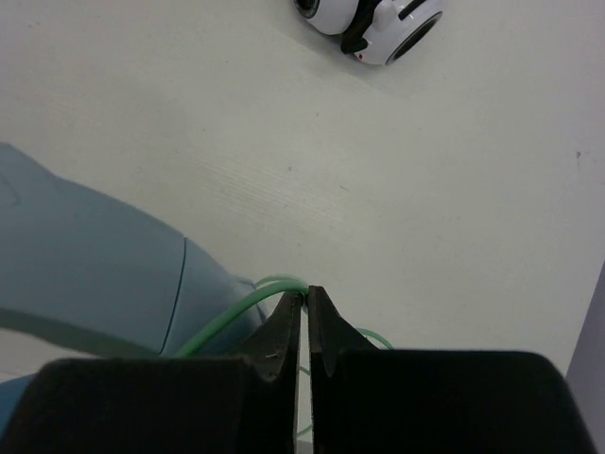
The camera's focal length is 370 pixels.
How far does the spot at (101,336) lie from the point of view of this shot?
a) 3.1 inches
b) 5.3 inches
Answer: a) 3.1 inches
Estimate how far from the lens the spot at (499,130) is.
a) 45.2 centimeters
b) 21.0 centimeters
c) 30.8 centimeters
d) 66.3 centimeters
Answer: a) 45.2 centimeters
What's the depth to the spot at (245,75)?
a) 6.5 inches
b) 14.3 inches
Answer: b) 14.3 inches
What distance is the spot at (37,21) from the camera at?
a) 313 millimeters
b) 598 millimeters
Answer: a) 313 millimeters
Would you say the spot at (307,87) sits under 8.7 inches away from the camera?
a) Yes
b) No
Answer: b) No
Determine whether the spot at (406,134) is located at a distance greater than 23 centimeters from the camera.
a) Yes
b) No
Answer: a) Yes
